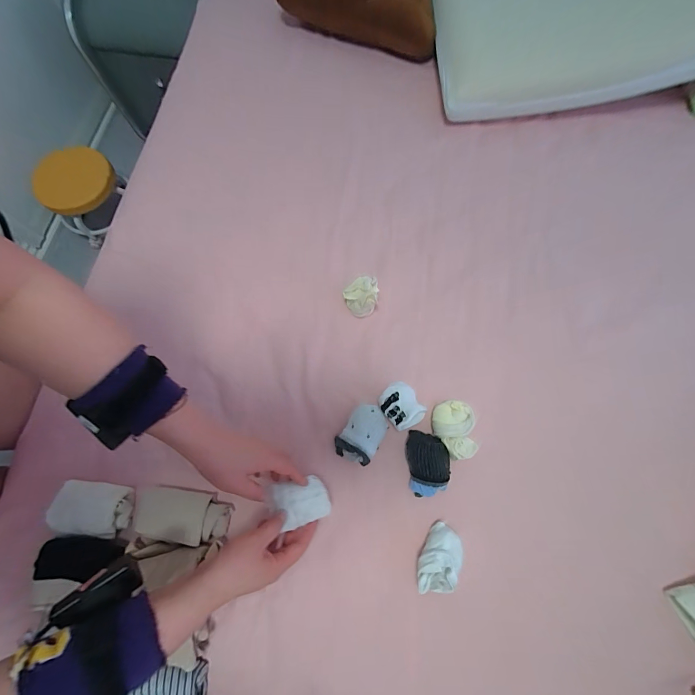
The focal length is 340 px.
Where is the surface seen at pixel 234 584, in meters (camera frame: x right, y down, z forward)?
(-0.117, 0.245, 0.347)

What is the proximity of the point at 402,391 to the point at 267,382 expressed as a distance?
227mm

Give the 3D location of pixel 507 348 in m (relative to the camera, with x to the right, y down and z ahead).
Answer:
(0.284, 0.003, 0.601)

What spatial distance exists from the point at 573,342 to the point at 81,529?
2.643 ft

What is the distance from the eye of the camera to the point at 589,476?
579mm

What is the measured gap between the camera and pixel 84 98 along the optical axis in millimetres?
1265

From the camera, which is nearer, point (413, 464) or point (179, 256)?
point (413, 464)

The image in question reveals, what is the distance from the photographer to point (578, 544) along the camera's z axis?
21.65 inches

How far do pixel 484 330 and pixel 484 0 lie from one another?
701 millimetres

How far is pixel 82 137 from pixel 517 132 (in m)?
1.635

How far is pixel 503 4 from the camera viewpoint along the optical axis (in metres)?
0.715

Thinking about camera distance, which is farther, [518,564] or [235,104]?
[235,104]

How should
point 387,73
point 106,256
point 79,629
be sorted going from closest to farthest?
point 79,629 < point 106,256 < point 387,73

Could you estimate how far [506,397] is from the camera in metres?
0.619

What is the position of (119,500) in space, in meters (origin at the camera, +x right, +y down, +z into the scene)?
(-0.331, 0.222, 0.487)

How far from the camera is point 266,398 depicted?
0.556 meters

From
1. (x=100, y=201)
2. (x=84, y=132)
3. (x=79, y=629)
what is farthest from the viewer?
(x=84, y=132)

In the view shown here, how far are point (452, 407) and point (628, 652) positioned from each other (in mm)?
406

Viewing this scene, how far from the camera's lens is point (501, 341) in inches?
23.56

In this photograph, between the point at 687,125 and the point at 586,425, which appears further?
the point at 687,125

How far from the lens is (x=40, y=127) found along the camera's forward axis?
4.463 ft

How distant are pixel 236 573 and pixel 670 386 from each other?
0.688 m

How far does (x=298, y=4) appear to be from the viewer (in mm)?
733
